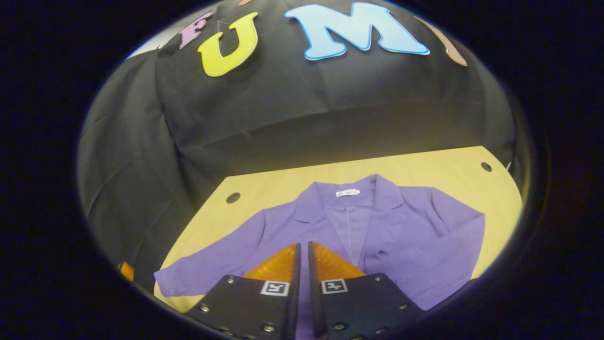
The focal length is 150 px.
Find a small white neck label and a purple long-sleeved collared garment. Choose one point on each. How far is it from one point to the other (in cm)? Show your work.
Small white neck label: pixel (348, 192), depth ≈ 33.3 cm
Purple long-sleeved collared garment: pixel (400, 236), depth ≈ 19.8 cm
Difference across the image ≈ 9.7 cm
Depth difference = 33.3 - 19.8 = 13.5 cm
Straight-line distance = √(difference across the image² + depth difference²) = √(9.7² + 13.5²) = 16.6 cm
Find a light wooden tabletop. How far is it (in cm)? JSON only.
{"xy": [424, 174], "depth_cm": 29.7}
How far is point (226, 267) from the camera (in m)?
0.213
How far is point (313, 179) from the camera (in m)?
0.425
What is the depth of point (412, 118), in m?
0.317
